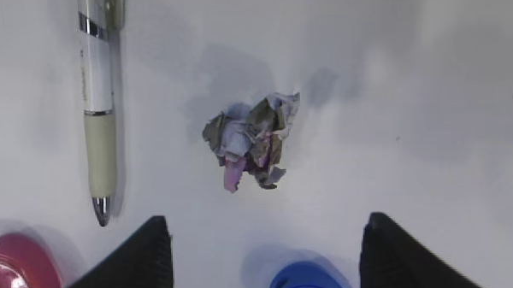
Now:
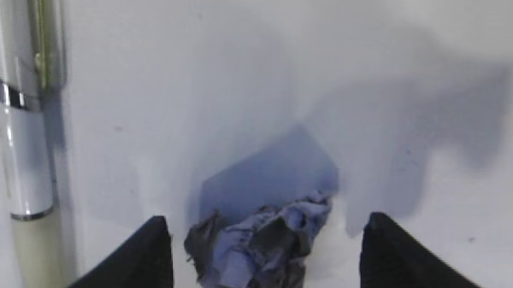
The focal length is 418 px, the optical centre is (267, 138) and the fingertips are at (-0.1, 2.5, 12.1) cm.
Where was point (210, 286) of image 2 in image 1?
[220, 153]
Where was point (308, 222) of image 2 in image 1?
[283, 105]
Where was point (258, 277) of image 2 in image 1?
[252, 151]
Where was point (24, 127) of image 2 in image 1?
[97, 50]
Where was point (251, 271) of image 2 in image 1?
[248, 147]
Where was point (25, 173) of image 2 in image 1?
[96, 81]
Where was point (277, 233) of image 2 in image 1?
[263, 112]
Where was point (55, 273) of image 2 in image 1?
[110, 154]
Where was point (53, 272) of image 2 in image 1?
[109, 152]
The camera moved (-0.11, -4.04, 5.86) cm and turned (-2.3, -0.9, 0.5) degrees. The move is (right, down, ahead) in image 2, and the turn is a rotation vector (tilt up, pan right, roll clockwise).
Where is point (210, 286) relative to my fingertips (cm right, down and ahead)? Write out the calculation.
Match in image 1: (220, 153)
Lens distortion: small
With the camera's turn undone = (220, 153) rotated by (2.3, 0.9, -0.5) degrees = (227, 137)
Parallax in y = 137 − 286 = -149 px
Pixels from centre = 137 − 138 = -1 px
Depth = (focal length × move down − pixels from centre × move ahead) / parallax = (418 × (-4.04) − (-1) × 5.86) / (-149) = (-1688.72 − (-5.86)) / (-149) = -1682.86 / (-149) = 11.3 cm
Right of the camera = (x − centre x) × depth / focal length = (210 − 267) × 11.3 / 418 = -1.5 cm
Down from the camera = (y − centre y) × depth / focal length = (286 − 138) × 11.3 / 418 = 4.0 cm
Offset = (right, down, depth) − fingertips = (-1.5, 4.0, 11.3) − (-0.1, 2.5, 12.1) = (-1.4, 1.5, -0.8) cm
Between the fingers? yes
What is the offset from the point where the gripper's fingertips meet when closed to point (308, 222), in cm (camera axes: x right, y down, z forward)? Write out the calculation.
Match in image 1: (283, 105)
Lens distortion: small
With the camera's turn undone = (283, 105) rotated by (2.3, 0.9, -0.5) degrees = (289, 88)
Parallax in y = 88 − 222 = -134 px
Pixels from centre = 88 − 138 = -50 px
Depth = (focal length × move down − pixels from centre × move ahead) / parallax = (418 × (-4.04) − (-50) × 5.86) / (-134) = (-1688.72 − (-293)) / (-134) = -1395.72 / (-134) = 10.4 cm
Right of the camera = (x − centre x) × depth / focal length = (308 − 267) × 10.4 / 418 = 1.0 cm
Down from the camera = (y − centre y) × depth / focal length = (222 − 138) × 10.4 / 418 = 2.1 cm
Offset = (right, down, depth) − fingertips = (1.0, 2.1, 10.4) − (-0.1, 2.5, 12.1) = (1.1, -0.4, -1.7) cm
Between the fingers? maybe
